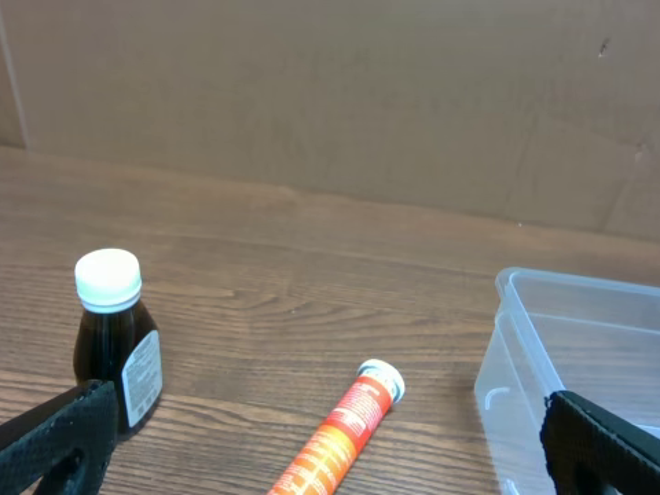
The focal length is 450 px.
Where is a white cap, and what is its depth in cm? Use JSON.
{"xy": [109, 270], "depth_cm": 21.6}
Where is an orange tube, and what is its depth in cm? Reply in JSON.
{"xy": [316, 472], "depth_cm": 22.8}
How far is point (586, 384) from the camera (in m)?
0.33
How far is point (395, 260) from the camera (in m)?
0.48
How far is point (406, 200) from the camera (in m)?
0.62
